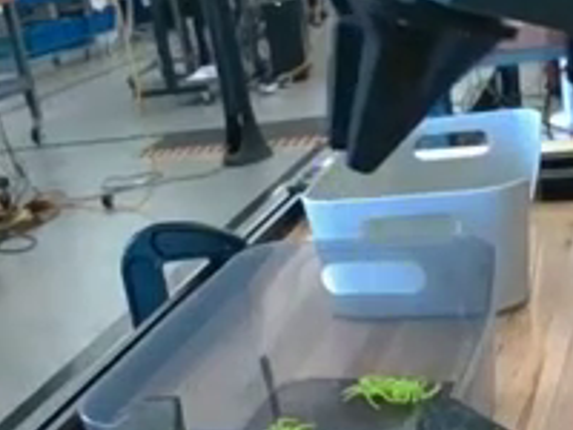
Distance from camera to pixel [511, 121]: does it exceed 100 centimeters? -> no
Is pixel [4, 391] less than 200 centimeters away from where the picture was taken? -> no
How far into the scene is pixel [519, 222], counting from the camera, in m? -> Close to 0.555 meters.
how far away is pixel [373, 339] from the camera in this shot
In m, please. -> Looks like 0.560 meters.
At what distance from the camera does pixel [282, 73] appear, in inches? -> Approximately 230.3 inches.
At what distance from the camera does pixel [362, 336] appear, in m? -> Somewhere near 0.565 meters.
